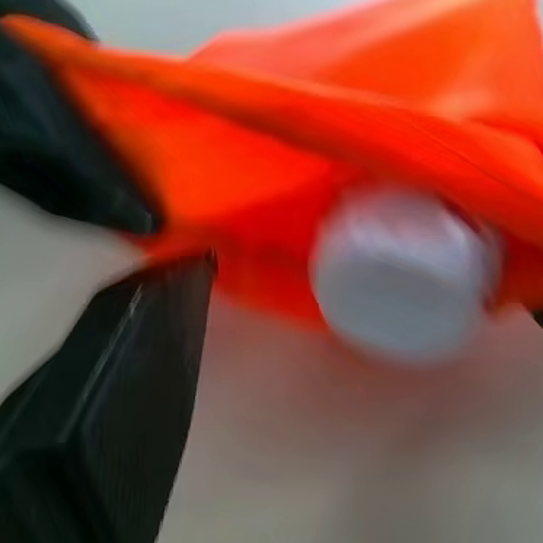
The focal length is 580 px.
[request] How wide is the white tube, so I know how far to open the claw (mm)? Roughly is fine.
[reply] Close to 32 mm.
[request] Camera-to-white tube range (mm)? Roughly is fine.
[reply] 93 mm.
